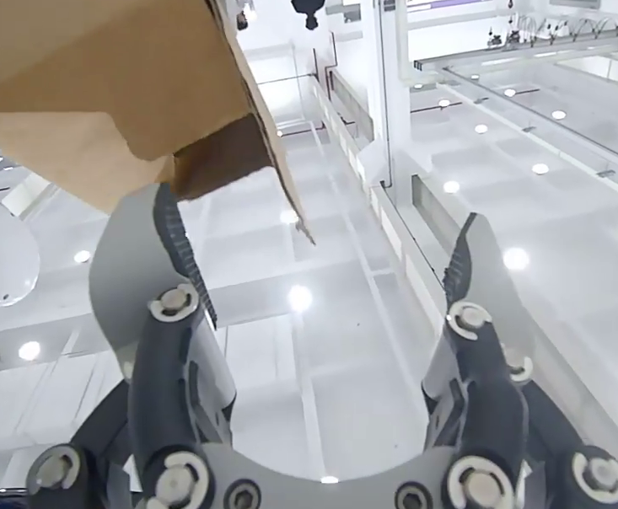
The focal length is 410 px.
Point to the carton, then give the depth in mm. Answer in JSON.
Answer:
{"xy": [77, 16], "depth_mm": 102}

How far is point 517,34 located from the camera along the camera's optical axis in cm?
652.4

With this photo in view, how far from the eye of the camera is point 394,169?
699.1 cm

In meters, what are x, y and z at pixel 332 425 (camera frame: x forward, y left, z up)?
(4.677, -0.268, -1.920)

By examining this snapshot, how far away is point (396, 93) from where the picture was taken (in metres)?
6.563

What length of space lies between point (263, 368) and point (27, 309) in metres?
3.643

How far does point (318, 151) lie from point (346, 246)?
2.960 m

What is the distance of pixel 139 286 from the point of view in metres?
0.095

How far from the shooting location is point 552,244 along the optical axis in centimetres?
467.9

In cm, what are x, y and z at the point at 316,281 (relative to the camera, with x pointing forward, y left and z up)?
(616.1, -11.9, -39.8)

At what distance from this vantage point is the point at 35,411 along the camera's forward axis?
5.010 metres

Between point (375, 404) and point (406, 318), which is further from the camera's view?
point (406, 318)

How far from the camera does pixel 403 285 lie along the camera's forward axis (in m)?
5.922

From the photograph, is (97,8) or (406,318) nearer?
(97,8)

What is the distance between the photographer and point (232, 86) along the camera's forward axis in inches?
4.57

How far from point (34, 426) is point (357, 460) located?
12.432 ft

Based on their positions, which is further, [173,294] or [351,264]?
[351,264]

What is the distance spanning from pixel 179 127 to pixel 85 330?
21.141 ft
